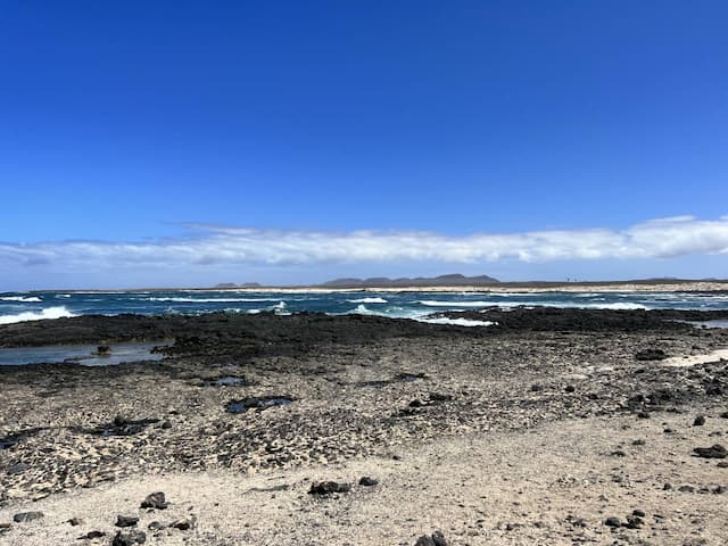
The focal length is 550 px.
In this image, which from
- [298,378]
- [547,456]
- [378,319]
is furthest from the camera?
[378,319]

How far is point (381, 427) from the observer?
10555mm

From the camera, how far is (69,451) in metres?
9.73

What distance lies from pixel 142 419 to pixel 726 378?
48.1 ft

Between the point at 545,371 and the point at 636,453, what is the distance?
8963 millimetres

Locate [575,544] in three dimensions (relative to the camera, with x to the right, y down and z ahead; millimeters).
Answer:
(2051, 2637, 5387)

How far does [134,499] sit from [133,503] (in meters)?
0.14

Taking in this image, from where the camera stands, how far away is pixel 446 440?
964 cm

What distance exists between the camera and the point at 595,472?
756 centimetres

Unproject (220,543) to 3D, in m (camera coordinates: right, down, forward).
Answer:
(-1.52, 2.86, 5.87)

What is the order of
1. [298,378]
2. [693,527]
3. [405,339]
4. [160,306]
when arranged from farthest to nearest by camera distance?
1. [160,306]
2. [405,339]
3. [298,378]
4. [693,527]

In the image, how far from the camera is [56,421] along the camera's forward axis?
11.9m

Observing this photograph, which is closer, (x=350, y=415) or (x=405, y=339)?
(x=350, y=415)

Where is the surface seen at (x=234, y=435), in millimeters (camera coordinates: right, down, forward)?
(-2437, 3060, 10461)

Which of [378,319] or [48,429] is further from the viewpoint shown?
[378,319]

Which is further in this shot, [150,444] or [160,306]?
[160,306]

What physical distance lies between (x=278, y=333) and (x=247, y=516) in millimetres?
22619

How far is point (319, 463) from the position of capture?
28.3ft

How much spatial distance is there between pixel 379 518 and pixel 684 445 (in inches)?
212

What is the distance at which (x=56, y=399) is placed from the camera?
14055 mm

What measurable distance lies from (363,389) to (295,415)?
3343 millimetres

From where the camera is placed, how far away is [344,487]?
24.1 ft

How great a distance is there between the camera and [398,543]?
565 centimetres
